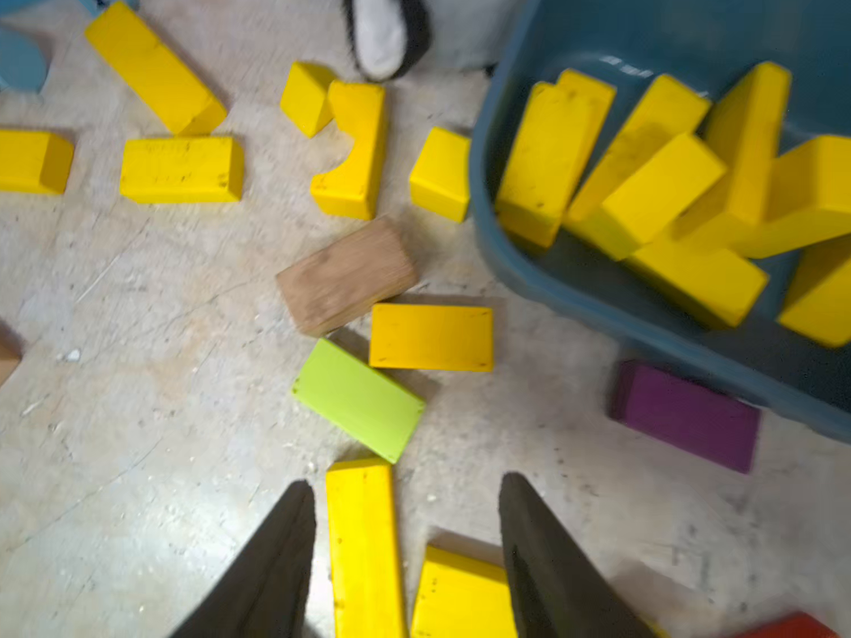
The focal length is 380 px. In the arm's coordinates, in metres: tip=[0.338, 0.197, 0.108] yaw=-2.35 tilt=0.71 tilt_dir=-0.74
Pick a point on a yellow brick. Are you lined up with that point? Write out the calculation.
Yellow brick: pixel (835, 188)
Going straight down, the gripper lands at: (411, 453)
Offset right in the picture ≈ 0.160 m
Offset up in the picture ≈ 0.098 m
Picture right, in the arm's axes = (cos(yaw), sin(yaw)) = (cos(-2.35), sin(-2.35)) = (-0.703, -0.711)
Picture up, in the arm's axes = (-sin(yaw), cos(yaw)) = (0.711, -0.703)
Move = offset right * picture right + offset up * picture up = 0.160 * (-0.703, -0.711) + 0.098 * (0.711, -0.703) = (-0.043, -0.183) m
Goal = tip + move = (0.338, 0.197) + (-0.043, -0.183) = (0.295, 0.014) m
Length of the move = sqrt((-0.043)^2 + (-0.183)^2) = 0.188 m
Lined up (within 0.02 m)? 0.188 >= 0.02, so no
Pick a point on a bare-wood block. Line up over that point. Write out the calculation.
Bare-wood block: pixel (333, 285)
Going straight down, the gripper lands at: (411, 453)
Offset right in the picture ≈ -0.036 m
Offset up in the picture ≈ 0.071 m
Picture right, in the arm's axes = (cos(yaw), sin(yaw)) = (cos(-2.35), sin(-2.35)) = (-0.703, -0.711)
Picture up, in the arm's axes = (-sin(yaw), cos(yaw)) = (0.711, -0.703)
Move = offset right * picture right + offset up * picture up = -0.036 * (-0.703, -0.711) + 0.071 * (0.711, -0.703) = (0.076, -0.024) m
Goal = tip + move = (0.338, 0.197) + (0.076, -0.024) = (0.414, 0.173) m
Length of the move = sqrt(0.076^2 + (-0.024)^2) = 0.080 m
Lined up before the move (within 0.02 m)? 0.080 >= 0.02, so no
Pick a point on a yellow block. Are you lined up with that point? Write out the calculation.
Yellow block: pixel (152, 70)
Going straight down, the gripper lands at: (411, 453)
Offset right in the picture ≈ -0.148 m
Offset up in the picture ≈ 0.191 m
Picture right, in the arm's axes = (cos(yaw), sin(yaw)) = (cos(-2.35), sin(-2.35)) = (-0.703, -0.711)
Picture up, in the arm's axes = (-sin(yaw), cos(yaw)) = (0.711, -0.703)
Move = offset right * picture right + offset up * picture up = -0.148 * (-0.703, -0.711) + 0.191 * (0.711, -0.703) = (0.240, -0.029) m
Goal = tip + move = (0.338, 0.197) + (0.240, -0.029) = (0.578, 0.168) m
Length of the move = sqrt(0.240^2 + (-0.029)^2) = 0.242 m
Lined up (within 0.02 m)? 0.242 >= 0.02, so no
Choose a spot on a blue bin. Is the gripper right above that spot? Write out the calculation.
Blue bin: pixel (628, 21)
Going straight down, the gripper lands at: (411, 453)
Offset right in the picture ≈ 0.111 m
Offset up in the picture ≈ 0.201 m
Picture right, in the arm's axes = (cos(yaw), sin(yaw)) = (cos(-2.35), sin(-2.35)) = (-0.703, -0.711)
Picture up, in the arm's axes = (-sin(yaw), cos(yaw)) = (0.711, -0.703)
Move = offset right * picture right + offset up * picture up = 0.111 * (-0.703, -0.711) + 0.201 * (0.711, -0.703) = (0.065, -0.220) m
Goal = tip + move = (0.338, 0.197) + (0.065, -0.220) = (0.403, -0.023) m
Length of the move = sqrt(0.065^2 + (-0.220)^2) = 0.229 m
Lined up (within 0.02 m)? 0.229 >= 0.02, so no
